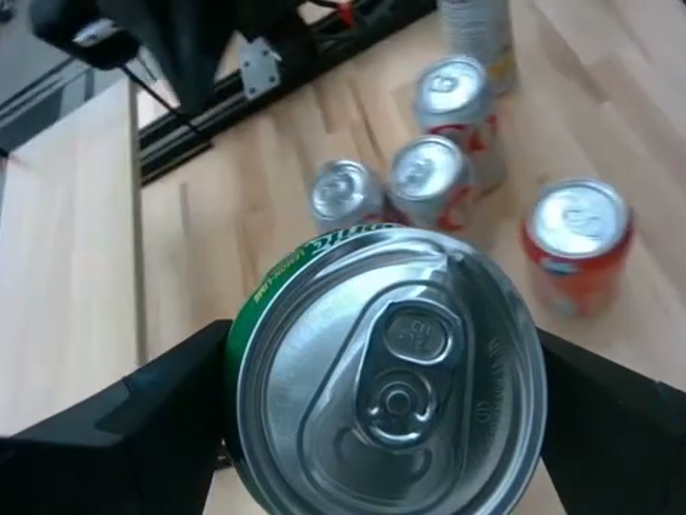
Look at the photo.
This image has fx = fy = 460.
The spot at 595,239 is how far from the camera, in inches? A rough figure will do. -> 11in
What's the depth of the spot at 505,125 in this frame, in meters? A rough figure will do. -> 0.46m
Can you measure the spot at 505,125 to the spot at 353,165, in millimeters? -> 191mm
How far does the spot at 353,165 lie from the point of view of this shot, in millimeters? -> 364mm
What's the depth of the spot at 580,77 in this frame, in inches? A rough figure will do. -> 18in
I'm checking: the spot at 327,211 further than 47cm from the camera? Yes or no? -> no
